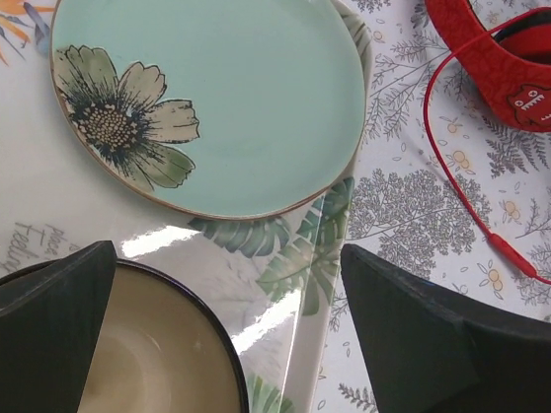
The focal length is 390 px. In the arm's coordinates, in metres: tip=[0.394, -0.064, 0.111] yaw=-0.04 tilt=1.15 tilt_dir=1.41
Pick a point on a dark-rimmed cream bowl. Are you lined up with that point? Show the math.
Dark-rimmed cream bowl: pixel (159, 369)
Spot straight below the gripper: (191, 270)
Gap right in the picture ≈ -0.017 m
Gap up in the picture ≈ -0.052 m
Picture right, in the arm's axes = (cos(yaw), sin(yaw)) = (cos(-0.04), sin(-0.04)) = (0.999, -0.040)
Picture up, in the arm's axes = (-sin(yaw), cos(yaw)) = (0.040, 0.999)
Move = gap right × picture right + gap up × picture up = -0.017 × (0.999, -0.040) + (-0.052) × (0.040, 0.999) = (-0.019, -0.051) m
New position = tip + move = (0.394, -0.064) + (-0.019, -0.051) = (0.375, -0.115) m
Distance to move = √((-0.019)² + (-0.051)²) = 0.054 m
Lined up (within 0.02 m)? 0.054 ≥ 0.02, so no
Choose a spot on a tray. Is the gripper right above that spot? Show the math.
Tray: pixel (228, 250)
Spot straight below the gripper: (191, 270)
Gap right in the picture ≈ 0.023 m
Gap up in the picture ≈ 0.013 m
Picture right, in the arm's axes = (cos(yaw), sin(yaw)) = (cos(-0.04), sin(-0.04)) = (0.999, -0.040)
Picture up, in the arm's axes = (-sin(yaw), cos(yaw)) = (0.040, 0.999)
Move = gap right × picture right + gap up × picture up = 0.023 × (0.999, -0.040) + 0.013 × (0.040, 0.999) = (0.023, 0.012) m
New position = tip + move = (0.394, -0.064) + (0.023, 0.012) = (0.417, -0.052) m
Distance to move = √(0.023² + 0.012²) = 0.026 m
Lined up (within 0.02 m)? 0.026 ≥ 0.02, so no
